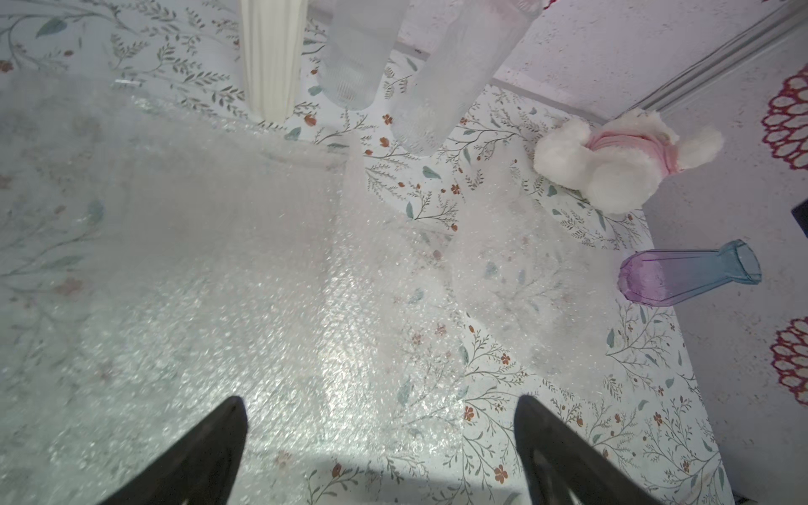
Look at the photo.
(1) State whether the bubble wrap at pixel (x=534, y=283) appears left or right of the gripper.
Solution: Right.
(2) With 5 in more along my pointing direction, would I still be short of the bubble wrap at pixel (x=534, y=283)? Yes or no?
Solution: Yes.
